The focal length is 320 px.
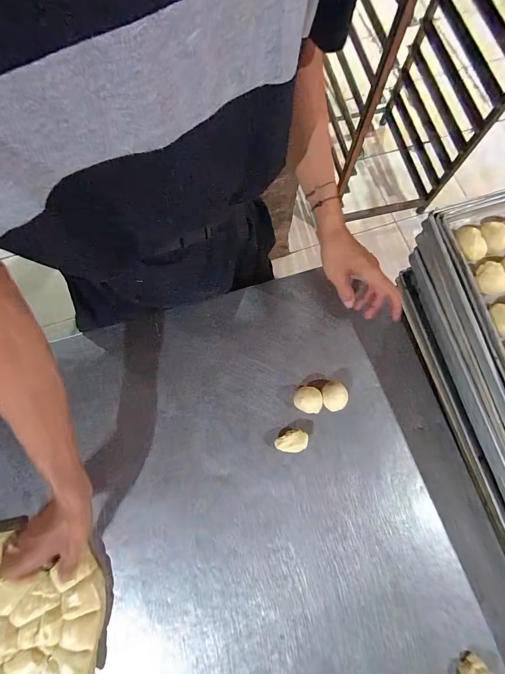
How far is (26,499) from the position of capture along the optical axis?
491 millimetres

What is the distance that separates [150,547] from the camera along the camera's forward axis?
47.3 centimetres

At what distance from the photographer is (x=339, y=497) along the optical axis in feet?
1.601

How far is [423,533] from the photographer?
47.2 centimetres

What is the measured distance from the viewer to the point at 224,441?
20.32 inches

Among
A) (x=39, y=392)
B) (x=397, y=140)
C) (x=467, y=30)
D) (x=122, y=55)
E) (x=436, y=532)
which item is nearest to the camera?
(x=122, y=55)

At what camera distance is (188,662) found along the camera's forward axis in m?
0.442

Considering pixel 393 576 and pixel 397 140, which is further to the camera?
pixel 397 140

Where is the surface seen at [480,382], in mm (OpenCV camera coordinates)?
(329, 66, 457)

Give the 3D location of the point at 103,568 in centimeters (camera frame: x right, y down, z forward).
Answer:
(-21.8, 33.9, 46.5)

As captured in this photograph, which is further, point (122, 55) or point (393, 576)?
point (393, 576)

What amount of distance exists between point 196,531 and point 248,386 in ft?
0.765

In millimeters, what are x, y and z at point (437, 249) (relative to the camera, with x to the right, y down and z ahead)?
(270, -128, 462)

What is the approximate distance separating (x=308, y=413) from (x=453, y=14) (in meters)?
1.578

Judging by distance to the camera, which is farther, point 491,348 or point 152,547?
point 152,547

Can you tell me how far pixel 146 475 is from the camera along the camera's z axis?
1.635ft

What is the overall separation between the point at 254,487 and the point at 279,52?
525 mm

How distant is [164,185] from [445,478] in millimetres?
573

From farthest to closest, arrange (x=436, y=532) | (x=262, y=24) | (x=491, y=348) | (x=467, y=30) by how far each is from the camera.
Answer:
(x=467, y=30) > (x=436, y=532) > (x=491, y=348) > (x=262, y=24)

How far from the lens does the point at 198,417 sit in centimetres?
52.4

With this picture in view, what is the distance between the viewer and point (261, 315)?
1.852ft

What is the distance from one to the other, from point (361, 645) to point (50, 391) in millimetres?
541

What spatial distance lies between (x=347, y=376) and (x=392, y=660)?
0.392 meters
